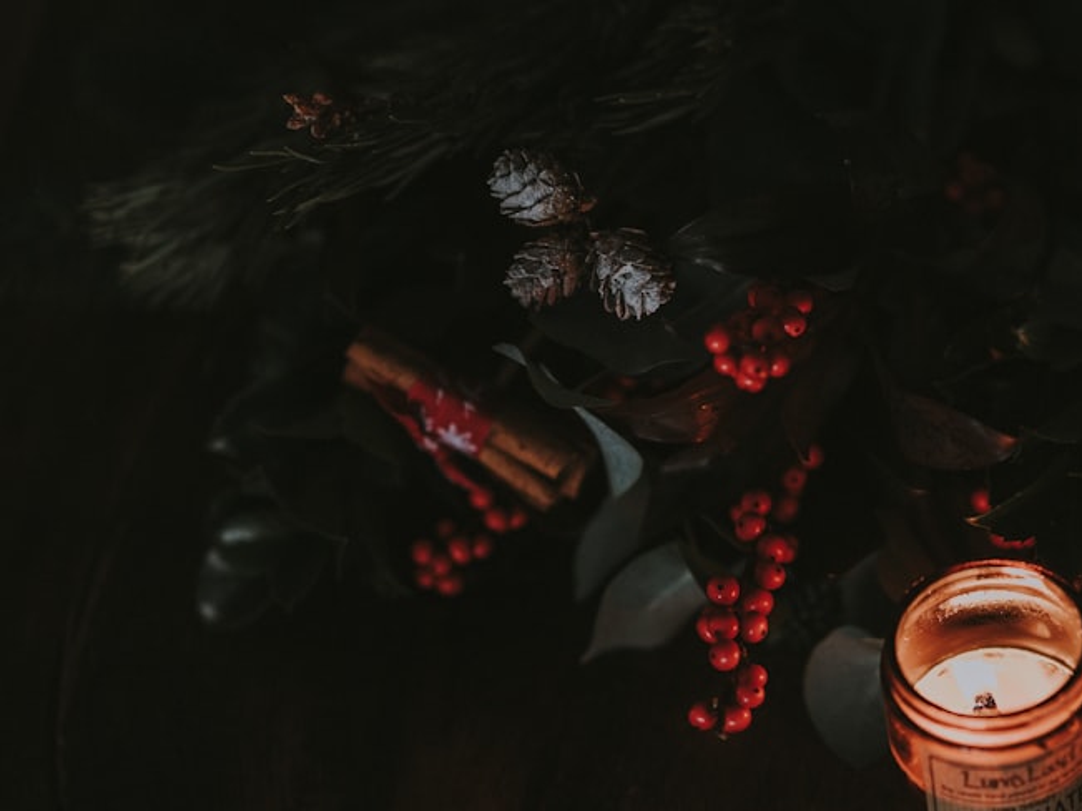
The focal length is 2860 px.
Actual length of the red berry cluster at column 750, row 600, please. A rough figure will do. Reply in plain English. -> I'd guess 10 cm.
Which measures more along its longest side: the cinnamon stick at column 507, row 427 or the small pine cone cluster at column 574, row 241? Reply in plain English. -> The cinnamon stick, at its longest.
Need depth of the small pine cone cluster at column 574, row 241 from the camera. A rough figure will do. Reply in plain English. -> I'd estimate 90 cm.
Estimate how far from the lens the red berry cluster at column 750, row 600 is. A rough figure will do. Reply in plain English. -> Its depth is about 94 cm.
